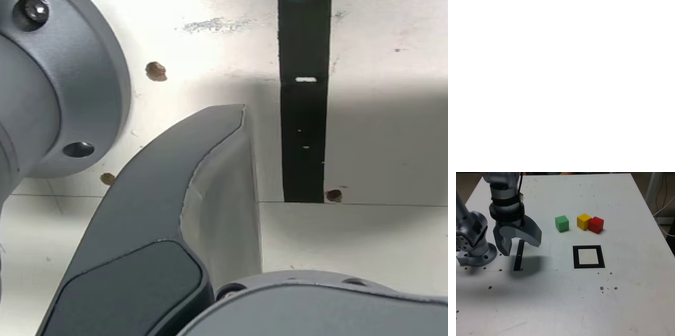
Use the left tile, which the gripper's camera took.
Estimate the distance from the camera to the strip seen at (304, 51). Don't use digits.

Sixteen centimetres

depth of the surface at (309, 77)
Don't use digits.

Seventeen centimetres

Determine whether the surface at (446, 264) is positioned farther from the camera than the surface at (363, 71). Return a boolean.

True

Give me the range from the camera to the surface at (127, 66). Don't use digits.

Seventeen centimetres

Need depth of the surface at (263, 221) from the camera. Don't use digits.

Twenty-two centimetres

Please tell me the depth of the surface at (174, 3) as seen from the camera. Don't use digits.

Fifteen centimetres

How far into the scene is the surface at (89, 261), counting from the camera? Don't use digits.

Eight centimetres

